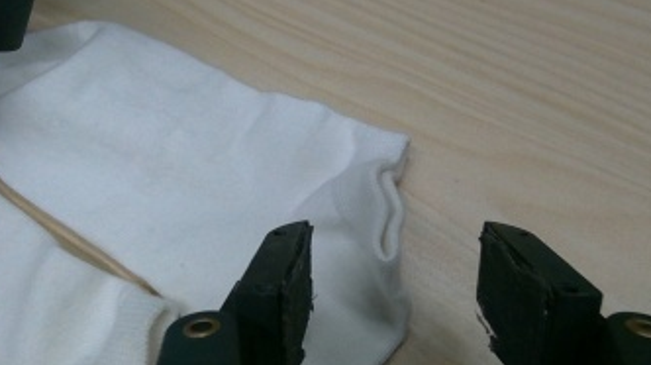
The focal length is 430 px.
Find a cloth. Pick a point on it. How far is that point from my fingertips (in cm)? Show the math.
Where the fingertips would meet: at (391, 252), depth ≈ 11.2 cm
Cloth: at (173, 159), depth ≈ 15.0 cm
Ahead = object depth - fingertip depth = 15.0 - 11.2 = 3.8 cm
Right of the fingertips ≈ -7.4 cm
Down from the fingertips ≈ -3.0 cm
Distance = √(ahead² + right² + down²) = √(3.8² + (-7.4)² + (-3.0)²) = 8.8 cm
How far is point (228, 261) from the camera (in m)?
0.132
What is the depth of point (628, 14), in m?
0.186
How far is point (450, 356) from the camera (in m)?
0.118
